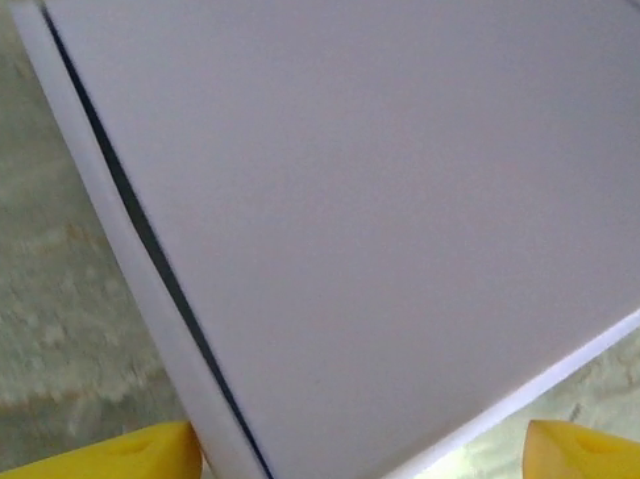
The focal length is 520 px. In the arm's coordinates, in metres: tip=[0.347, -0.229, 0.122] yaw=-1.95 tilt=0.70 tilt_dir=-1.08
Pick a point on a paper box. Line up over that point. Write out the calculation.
Paper box: pixel (414, 204)
Spot straight below the gripper: (362, 451)
Error right in the image ≈ 0.018 m
Error up in the image ≈ 0.048 m
Image right, in the arm's axes = (cos(yaw), sin(yaw)) = (cos(-1.95), sin(-1.95)) = (-0.370, -0.929)
Image up, in the arm's axes = (-sin(yaw), cos(yaw)) = (0.929, -0.370)
Move = error right × image right + error up × image up = 0.018 × (-0.370, -0.929) + 0.048 × (0.929, -0.370) = (0.038, -0.034) m
Goal = tip + move = (0.347, -0.229) + (0.038, -0.034) = (0.385, -0.263) m
Length of the move = √(0.038² + (-0.034)²) = 0.051 m
Lined up before the move (within 0.02 m)? 0.051 ≥ 0.02, so no
